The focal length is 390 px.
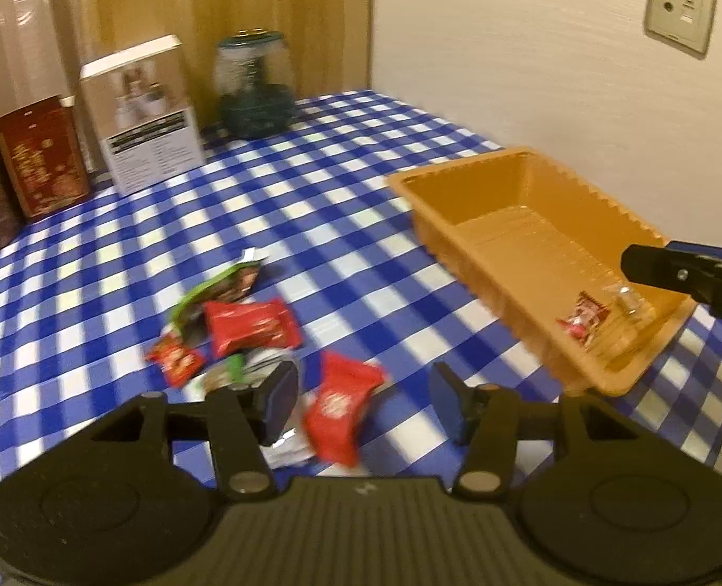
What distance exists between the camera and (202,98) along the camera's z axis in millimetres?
563

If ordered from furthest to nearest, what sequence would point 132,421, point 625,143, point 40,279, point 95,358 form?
point 625,143 → point 40,279 → point 95,358 → point 132,421

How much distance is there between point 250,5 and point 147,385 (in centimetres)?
59.1

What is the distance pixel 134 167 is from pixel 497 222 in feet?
1.527

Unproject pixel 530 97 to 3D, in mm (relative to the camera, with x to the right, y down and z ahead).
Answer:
(241, -275, 473)

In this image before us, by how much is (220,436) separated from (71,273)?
0.403 metres

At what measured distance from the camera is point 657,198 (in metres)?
0.378

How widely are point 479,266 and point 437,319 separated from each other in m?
0.066

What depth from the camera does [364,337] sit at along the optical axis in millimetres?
305

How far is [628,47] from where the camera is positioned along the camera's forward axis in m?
0.315

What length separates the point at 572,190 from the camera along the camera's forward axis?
376 mm

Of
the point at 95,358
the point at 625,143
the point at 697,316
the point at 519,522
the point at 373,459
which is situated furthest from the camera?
the point at 625,143

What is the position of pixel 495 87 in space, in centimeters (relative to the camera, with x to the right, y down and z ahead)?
(20.4, -30.8, 51.1)

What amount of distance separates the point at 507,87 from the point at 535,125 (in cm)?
7.2

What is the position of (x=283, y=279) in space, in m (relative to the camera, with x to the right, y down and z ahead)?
(-0.070, -0.012, 0.350)

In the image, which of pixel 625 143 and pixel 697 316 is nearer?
pixel 697 316

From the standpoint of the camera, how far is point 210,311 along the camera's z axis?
11.15 inches

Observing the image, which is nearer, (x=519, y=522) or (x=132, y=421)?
(x=519, y=522)

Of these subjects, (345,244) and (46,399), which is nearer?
(46,399)

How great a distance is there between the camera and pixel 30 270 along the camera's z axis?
1.139 feet

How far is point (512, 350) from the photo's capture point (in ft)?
0.959

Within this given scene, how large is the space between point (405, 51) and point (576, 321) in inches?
22.73

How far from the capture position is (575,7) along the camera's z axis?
1.117 ft
